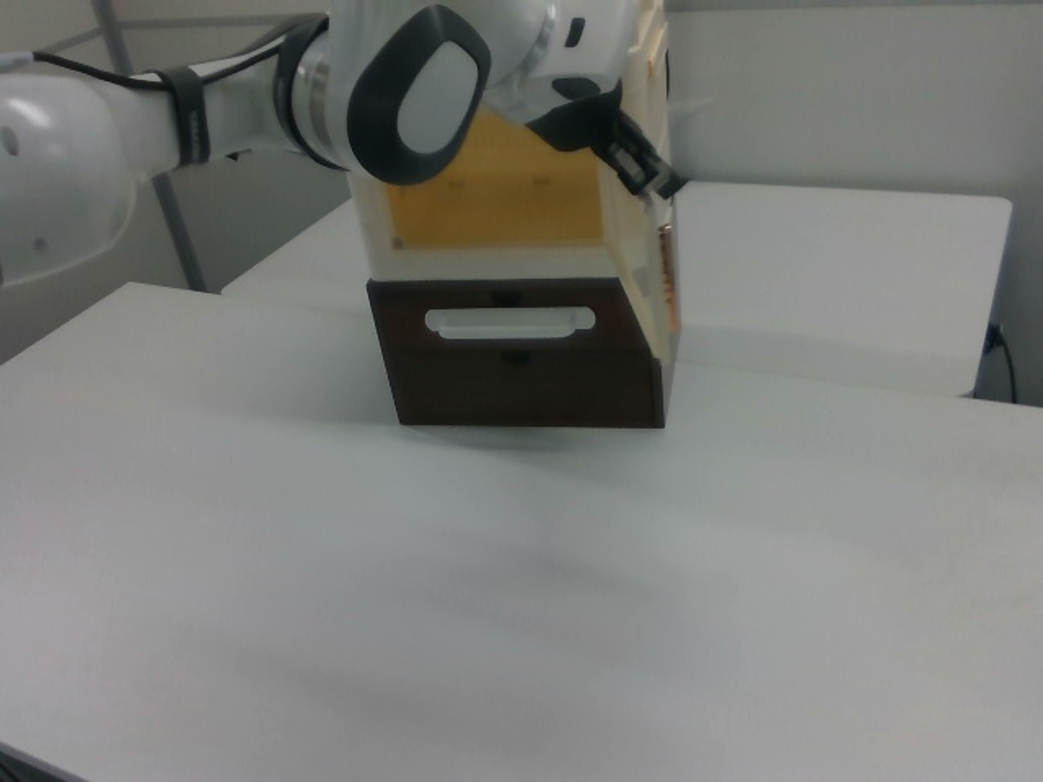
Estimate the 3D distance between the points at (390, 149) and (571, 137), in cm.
17.3
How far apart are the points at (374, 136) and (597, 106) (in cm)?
19.1
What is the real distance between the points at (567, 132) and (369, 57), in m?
0.182
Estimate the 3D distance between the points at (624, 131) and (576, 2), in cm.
12.3
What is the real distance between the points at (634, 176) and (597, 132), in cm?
4.6
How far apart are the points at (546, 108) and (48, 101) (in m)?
0.328
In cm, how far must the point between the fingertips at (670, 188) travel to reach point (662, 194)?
1.2
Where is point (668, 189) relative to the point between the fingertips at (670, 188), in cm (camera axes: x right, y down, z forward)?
-0.4, 0.5, -1.5
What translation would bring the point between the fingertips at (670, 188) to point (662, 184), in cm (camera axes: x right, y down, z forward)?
-1.1, 0.2, -2.5
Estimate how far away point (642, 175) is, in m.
0.759
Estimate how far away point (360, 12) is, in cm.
60.5
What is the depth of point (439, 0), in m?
0.615
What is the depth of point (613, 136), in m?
0.750
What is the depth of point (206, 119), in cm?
65.9
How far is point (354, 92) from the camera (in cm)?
61.0
